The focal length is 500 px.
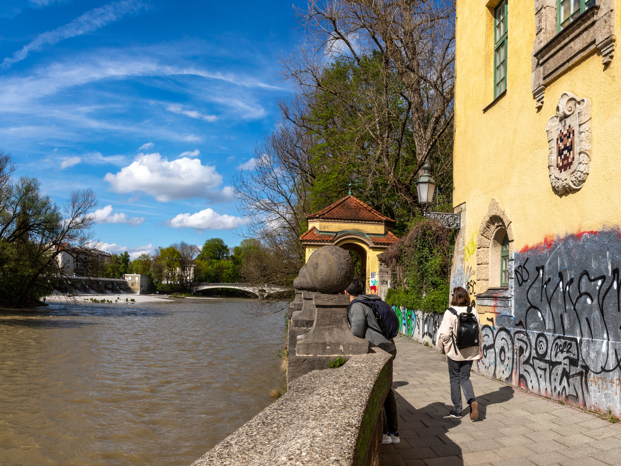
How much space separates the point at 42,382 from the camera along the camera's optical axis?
1227cm

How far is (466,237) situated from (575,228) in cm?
348

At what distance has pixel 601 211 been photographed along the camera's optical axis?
5498 mm

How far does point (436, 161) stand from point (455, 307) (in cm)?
1383

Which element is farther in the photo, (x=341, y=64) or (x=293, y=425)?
(x=341, y=64)

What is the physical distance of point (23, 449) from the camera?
292 inches

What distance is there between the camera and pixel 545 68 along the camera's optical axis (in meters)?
6.73

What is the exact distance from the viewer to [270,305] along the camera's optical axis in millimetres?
26767

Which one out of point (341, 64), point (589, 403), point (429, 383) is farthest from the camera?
point (341, 64)

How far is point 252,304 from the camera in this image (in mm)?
33705

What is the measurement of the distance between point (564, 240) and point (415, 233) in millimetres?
7897

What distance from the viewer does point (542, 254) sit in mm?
6696

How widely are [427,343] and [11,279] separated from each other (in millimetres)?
29902

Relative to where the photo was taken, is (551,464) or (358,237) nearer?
(551,464)

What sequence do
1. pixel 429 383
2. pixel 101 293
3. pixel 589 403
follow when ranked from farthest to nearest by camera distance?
pixel 101 293
pixel 429 383
pixel 589 403

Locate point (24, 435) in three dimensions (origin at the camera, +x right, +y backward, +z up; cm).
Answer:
(-429, -803, -306)

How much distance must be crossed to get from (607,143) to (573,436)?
321 cm

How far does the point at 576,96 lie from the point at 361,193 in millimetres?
16850

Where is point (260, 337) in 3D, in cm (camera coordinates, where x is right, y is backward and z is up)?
(-200, -2088, -429)

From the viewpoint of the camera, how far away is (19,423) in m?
8.70

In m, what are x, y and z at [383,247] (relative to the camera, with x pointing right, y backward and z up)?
(2.83, -19.24, -0.54)

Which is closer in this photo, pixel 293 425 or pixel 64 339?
pixel 293 425

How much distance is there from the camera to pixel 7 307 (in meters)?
35.4
